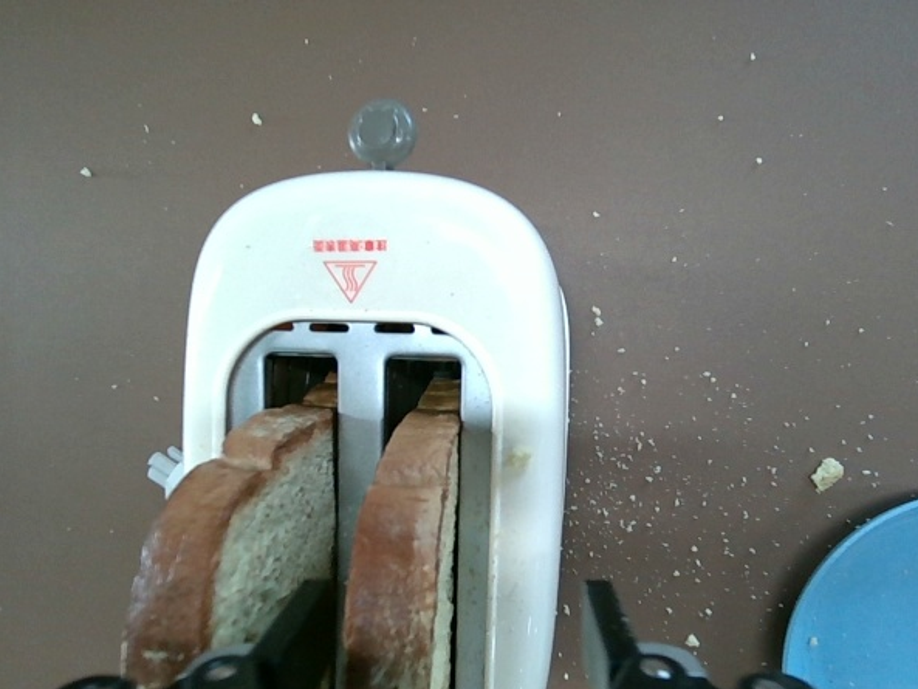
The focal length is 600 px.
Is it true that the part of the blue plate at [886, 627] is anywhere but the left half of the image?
Yes
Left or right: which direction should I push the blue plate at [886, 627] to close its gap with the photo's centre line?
Left
